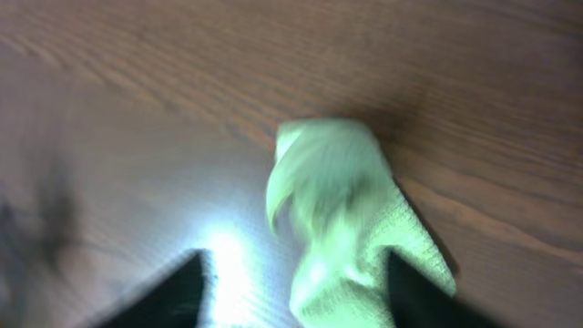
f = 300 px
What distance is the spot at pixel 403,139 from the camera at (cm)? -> 28.5 cm
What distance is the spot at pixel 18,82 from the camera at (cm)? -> 38.8 cm
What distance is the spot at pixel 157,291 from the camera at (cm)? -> 6.9 cm
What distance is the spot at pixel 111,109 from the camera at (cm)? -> 35.6 cm
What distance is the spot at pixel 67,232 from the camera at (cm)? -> 36.2 cm
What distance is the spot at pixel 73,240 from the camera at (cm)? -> 35.9 cm
